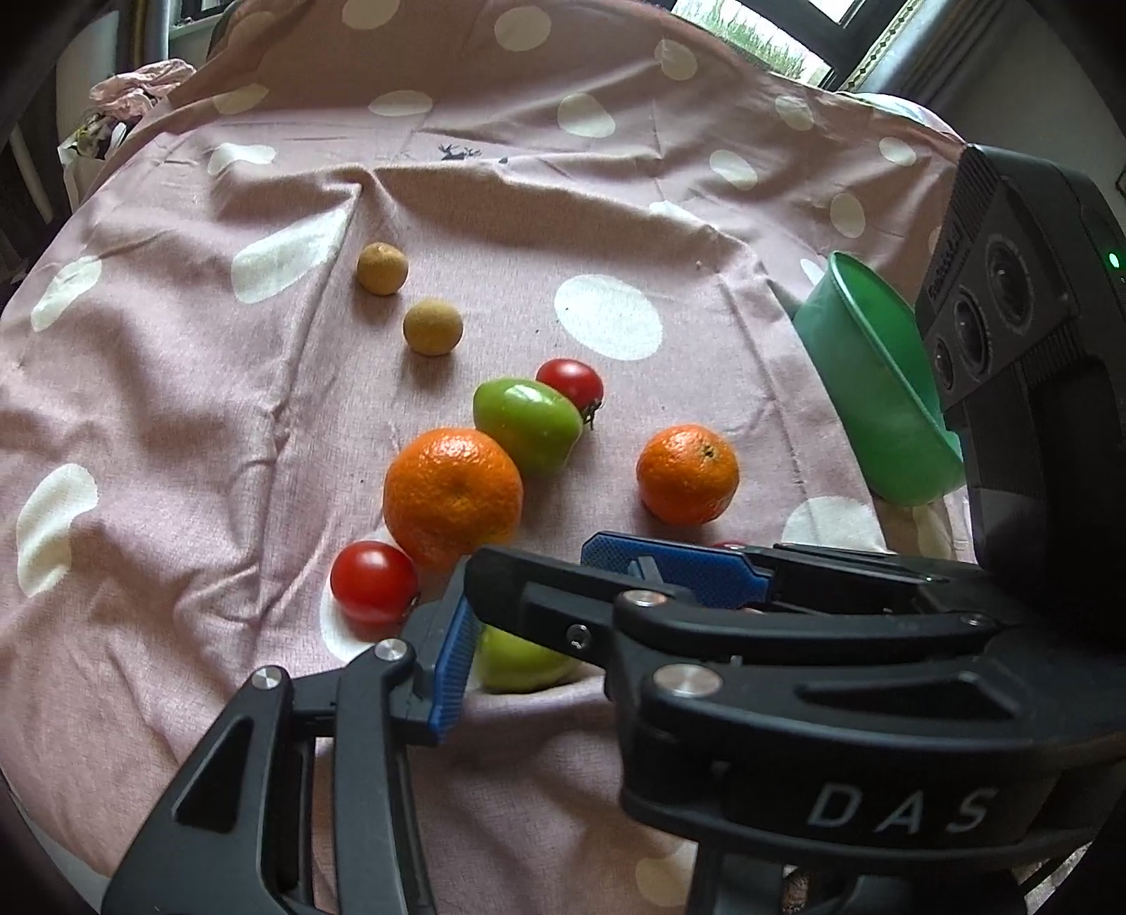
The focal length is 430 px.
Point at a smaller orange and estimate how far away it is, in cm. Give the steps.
Position in the image: (686, 468)
Edges: (678, 426), (698, 524)
Span in pixels = √((698 − 678)² + (524 − 426)²) = 100 px
Real span ≈ 4.0 cm
Distance from the camera = focal length × real span ÷ span in pixels = 430 × 4.0 ÷ 100 = 17.2 cm
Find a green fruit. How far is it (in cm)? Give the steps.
Position in the image: (521, 414)
Edges: (489, 381), (567, 458)
Span in pixels = √((567 − 489)² + (458 − 381)²) = 110 px
Real span ≈ 4.1 cm
Distance from the camera = focal length × real span ÷ span in pixels = 430 × 4.1 ÷ 110 = 16.0 cm
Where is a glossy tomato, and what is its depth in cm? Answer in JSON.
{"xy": [373, 579], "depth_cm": 11.4}
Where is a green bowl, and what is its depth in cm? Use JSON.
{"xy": [858, 331], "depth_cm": 19.4}
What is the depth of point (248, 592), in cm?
9.4
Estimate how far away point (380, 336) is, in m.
0.18
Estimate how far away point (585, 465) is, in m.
0.18
